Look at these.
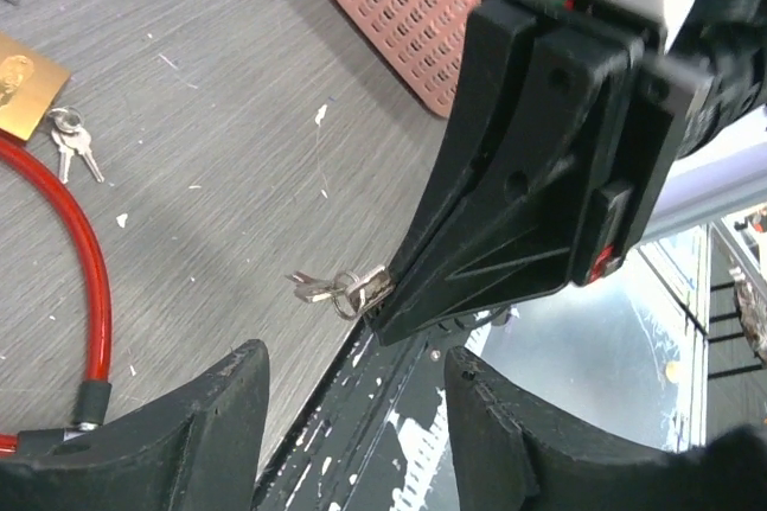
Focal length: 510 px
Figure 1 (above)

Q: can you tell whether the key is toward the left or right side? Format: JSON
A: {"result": "left"}
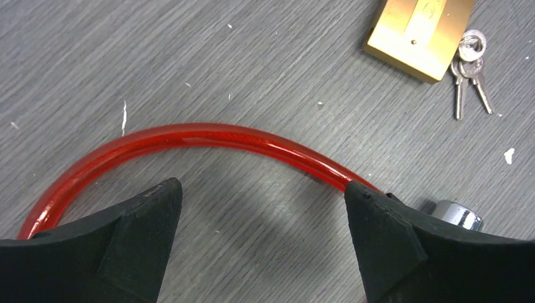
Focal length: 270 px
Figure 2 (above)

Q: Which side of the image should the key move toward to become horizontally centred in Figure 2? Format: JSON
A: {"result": "left"}
